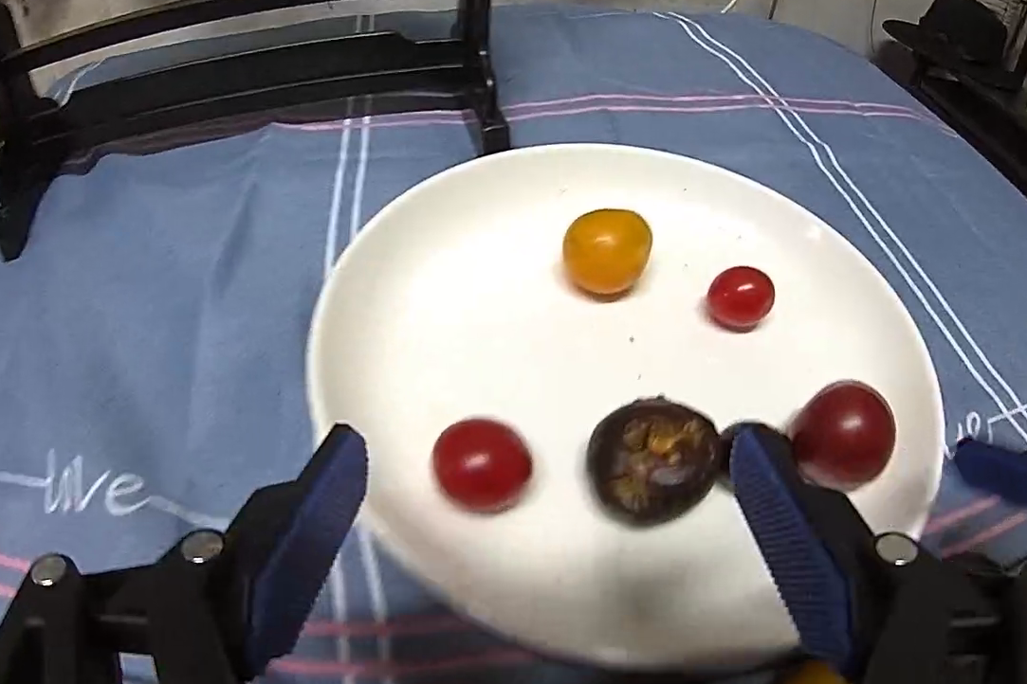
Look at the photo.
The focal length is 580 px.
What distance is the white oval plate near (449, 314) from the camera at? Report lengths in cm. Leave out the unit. 24.6
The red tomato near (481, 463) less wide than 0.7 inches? no
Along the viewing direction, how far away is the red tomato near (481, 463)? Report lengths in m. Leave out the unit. 0.169
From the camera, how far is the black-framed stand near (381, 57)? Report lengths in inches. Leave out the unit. 13.7
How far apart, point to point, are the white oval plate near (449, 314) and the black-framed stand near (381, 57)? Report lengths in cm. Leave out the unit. 20.0
